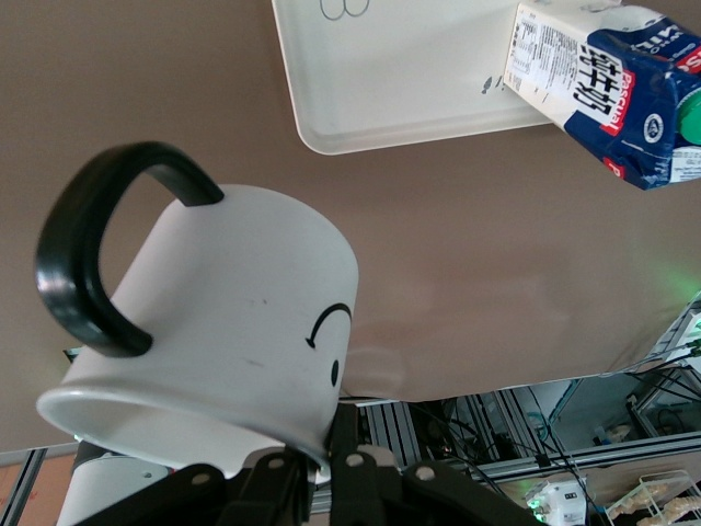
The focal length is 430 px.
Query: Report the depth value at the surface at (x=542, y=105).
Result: 36.6 centimeters or so.
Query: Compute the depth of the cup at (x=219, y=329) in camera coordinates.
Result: It's 11.1 centimeters away.
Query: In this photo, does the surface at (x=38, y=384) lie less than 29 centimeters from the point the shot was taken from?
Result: No.
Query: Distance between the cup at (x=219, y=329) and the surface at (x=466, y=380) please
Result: Estimated: 76.8 centimeters.
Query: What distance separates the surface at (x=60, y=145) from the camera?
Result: Roughly 40.0 centimeters.
